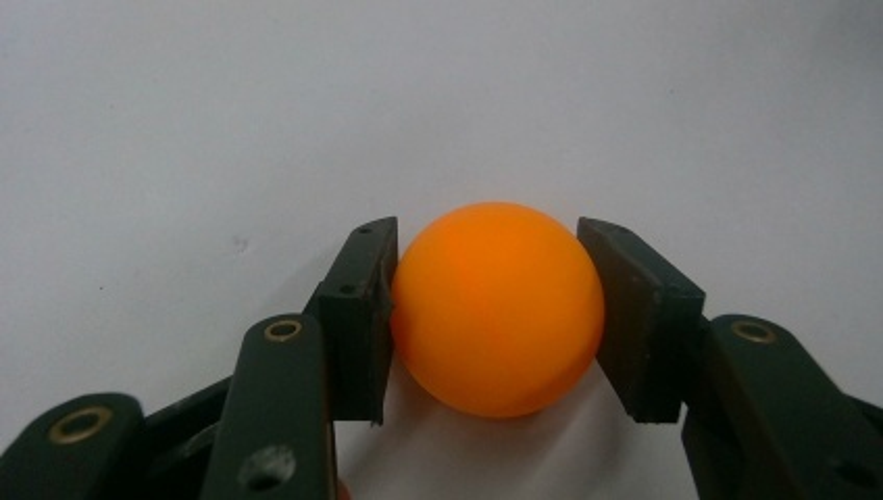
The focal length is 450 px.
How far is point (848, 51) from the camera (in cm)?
15.8
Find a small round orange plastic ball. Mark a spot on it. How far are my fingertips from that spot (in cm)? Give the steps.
Where the fingertips would meet: pixel (482, 258), depth ≈ 11.2 cm
Small round orange plastic ball: pixel (498, 296), depth ≈ 6.6 cm
Forward = object depth - fingertip depth = 6.6 - 11.2 = -4.6 cm
Right of the fingertips ≈ -0.2 cm
Down from the fingertips ≈ 0.5 cm
Total distance = sqrt(forward^2 + right^2 + down^2) = sqrt((-4.6)^2 + (-0.2)^2 + 0.5^2) = 4.6 cm
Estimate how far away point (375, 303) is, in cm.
7.6
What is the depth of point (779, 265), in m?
0.12
